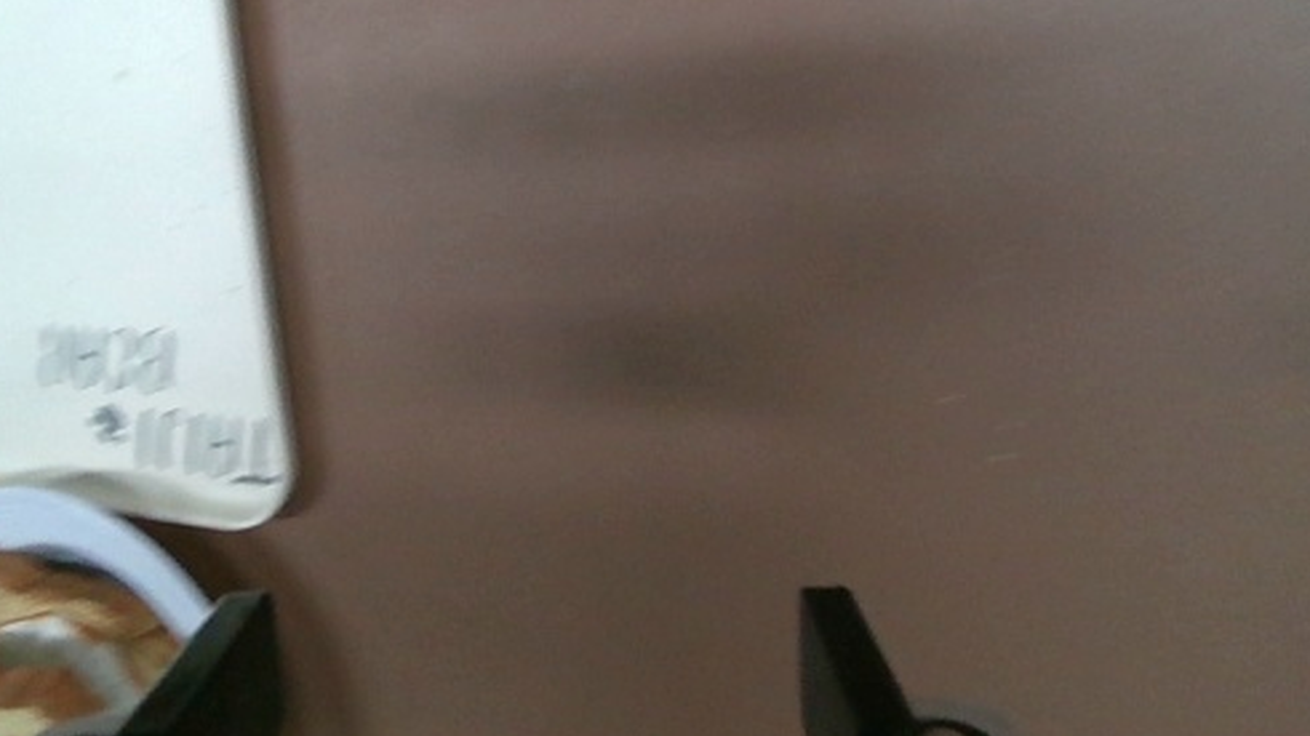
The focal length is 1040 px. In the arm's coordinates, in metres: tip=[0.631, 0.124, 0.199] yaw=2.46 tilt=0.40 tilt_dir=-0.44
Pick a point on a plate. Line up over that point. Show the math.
Plate: at (49, 524)
Going straight down, the gripper lands at: (799, 304)
Error right in the image ~ -0.326 m
Error up in the image ~ -0.122 m
Image right, in the arm's axes = (cos(yaw), sin(yaw)) = (cos(2.46), sin(2.46)) = (-0.777, 0.630)
Image up, in the arm's axes = (-sin(yaw), cos(yaw)) = (-0.630, -0.777)
Move = error right * image right + error up * image up = -0.326 * (-0.777, 0.630) + (-0.122) * (-0.630, -0.777) = (0.330, -0.111) m
Goal = tip + move = (0.631, 0.124) + (0.330, -0.111) = (0.961, 0.013) m
Distance to move = sqrt(0.330**2 + (-0.111)**2) = 0.348 m
Already lined up (within 0.02 m)? 0.348 >= 0.02, so no
